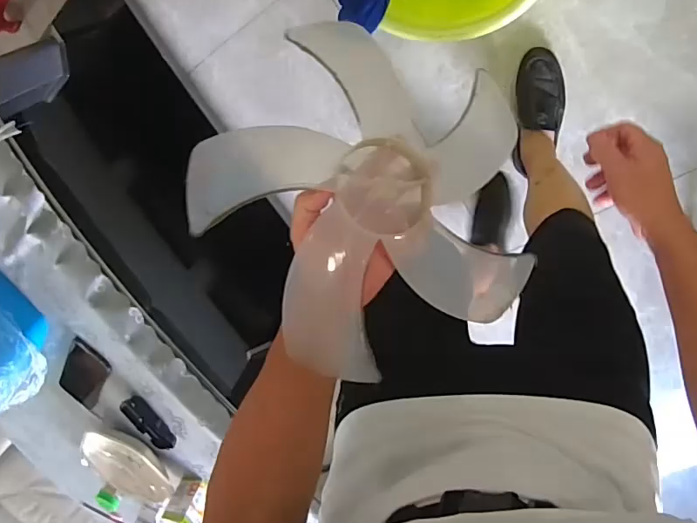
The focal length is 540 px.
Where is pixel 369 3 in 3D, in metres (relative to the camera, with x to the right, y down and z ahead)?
(0.023, -0.389, 0.746)

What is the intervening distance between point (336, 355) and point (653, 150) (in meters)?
0.35

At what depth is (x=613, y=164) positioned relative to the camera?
1.539 feet

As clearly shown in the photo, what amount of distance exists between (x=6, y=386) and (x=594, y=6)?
1264 millimetres

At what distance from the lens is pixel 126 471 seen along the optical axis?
0.90 metres

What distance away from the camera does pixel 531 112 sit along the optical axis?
1.03m

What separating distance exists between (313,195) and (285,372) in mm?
155

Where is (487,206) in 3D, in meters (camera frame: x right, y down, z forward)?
(0.309, -0.123, 1.164)

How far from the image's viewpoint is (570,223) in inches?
30.60

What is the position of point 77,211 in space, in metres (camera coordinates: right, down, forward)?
(-1.017, -0.181, 1.814)

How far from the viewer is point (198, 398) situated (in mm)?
812

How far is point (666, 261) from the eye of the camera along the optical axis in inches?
16.53

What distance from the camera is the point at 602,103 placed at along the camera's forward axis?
3.260ft

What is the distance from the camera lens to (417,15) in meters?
0.76

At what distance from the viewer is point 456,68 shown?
41.75 inches

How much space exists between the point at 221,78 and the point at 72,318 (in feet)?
2.23
